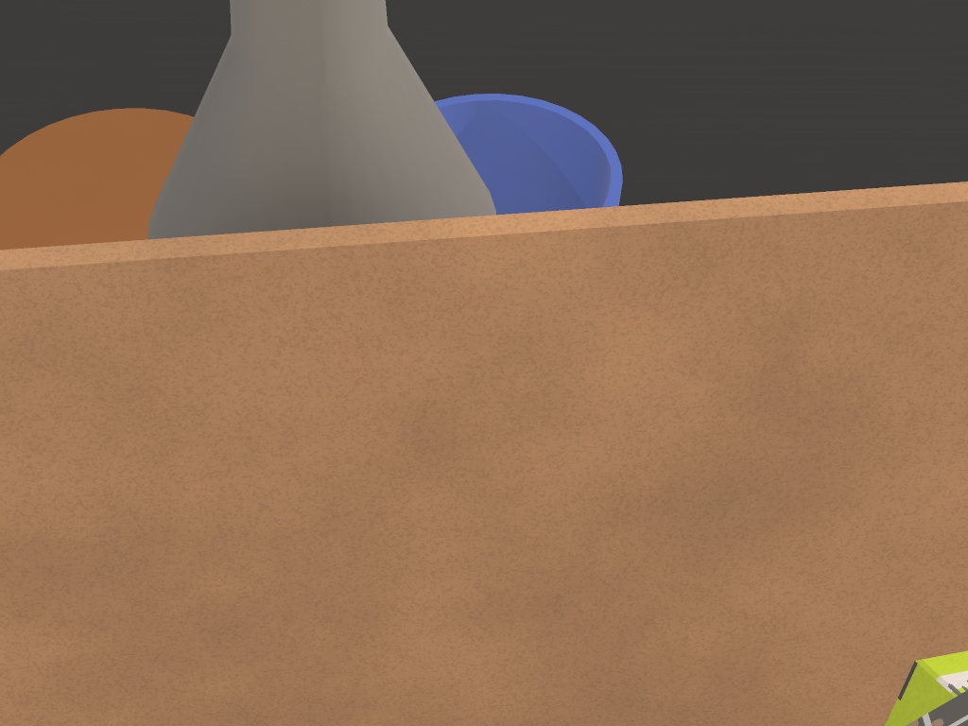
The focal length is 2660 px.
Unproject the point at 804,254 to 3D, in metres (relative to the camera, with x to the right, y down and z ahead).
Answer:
(0.065, -0.022, 0.536)

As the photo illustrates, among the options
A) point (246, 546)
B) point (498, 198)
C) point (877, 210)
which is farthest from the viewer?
point (498, 198)

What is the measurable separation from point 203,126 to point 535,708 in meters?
0.166

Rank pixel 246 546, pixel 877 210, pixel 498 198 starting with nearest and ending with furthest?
pixel 877 210, pixel 246 546, pixel 498 198

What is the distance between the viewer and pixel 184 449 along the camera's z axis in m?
0.557

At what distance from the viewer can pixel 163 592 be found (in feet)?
1.924

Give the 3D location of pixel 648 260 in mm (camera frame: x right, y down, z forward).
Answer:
(33, -21, 533)

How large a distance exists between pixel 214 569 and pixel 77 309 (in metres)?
0.082

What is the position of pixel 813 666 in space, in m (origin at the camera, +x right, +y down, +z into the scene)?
(0.078, 0.072, 0.627)

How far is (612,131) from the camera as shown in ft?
3.808

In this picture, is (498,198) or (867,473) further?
(498,198)

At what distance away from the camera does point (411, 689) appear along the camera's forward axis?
2.027ft

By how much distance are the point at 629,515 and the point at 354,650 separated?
7.3 centimetres

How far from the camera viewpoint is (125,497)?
1.854 feet

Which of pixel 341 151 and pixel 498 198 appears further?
pixel 498 198

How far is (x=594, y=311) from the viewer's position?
54.1 centimetres

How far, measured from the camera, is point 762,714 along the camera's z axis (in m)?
0.637

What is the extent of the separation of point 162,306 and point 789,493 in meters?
0.148

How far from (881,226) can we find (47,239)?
0.249m

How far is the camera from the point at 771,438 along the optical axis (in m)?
0.572

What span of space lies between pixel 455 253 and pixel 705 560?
111 mm

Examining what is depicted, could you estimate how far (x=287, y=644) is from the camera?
603 mm

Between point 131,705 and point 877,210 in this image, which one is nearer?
point 877,210
